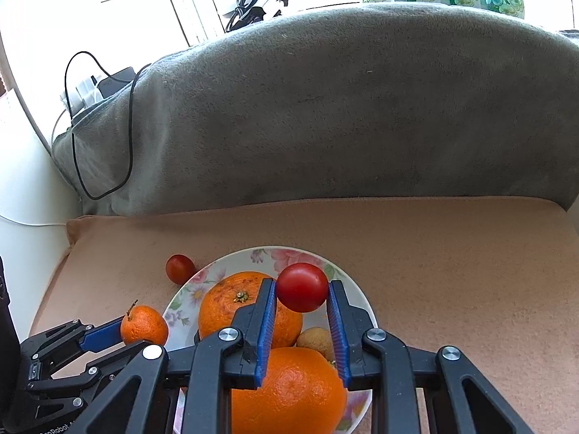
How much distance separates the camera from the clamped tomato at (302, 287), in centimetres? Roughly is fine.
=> 11 centimetres
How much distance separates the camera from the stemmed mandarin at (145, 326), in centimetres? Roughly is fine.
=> 13 centimetres
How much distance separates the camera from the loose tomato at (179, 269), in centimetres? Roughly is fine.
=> 23 centimetres
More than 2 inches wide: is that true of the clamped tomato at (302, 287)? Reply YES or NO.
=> NO
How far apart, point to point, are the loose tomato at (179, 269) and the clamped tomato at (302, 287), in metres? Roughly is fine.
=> 0.17 metres
